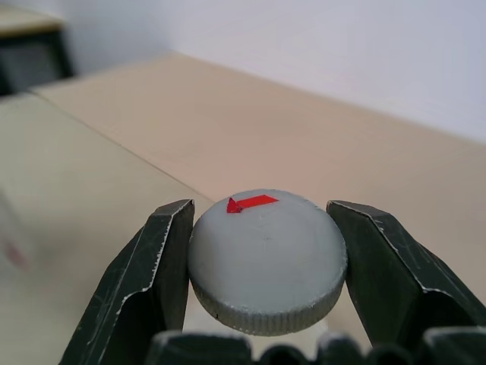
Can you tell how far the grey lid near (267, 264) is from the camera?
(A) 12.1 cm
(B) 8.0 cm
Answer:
B
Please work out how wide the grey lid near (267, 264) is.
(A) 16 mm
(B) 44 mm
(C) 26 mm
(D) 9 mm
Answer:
B
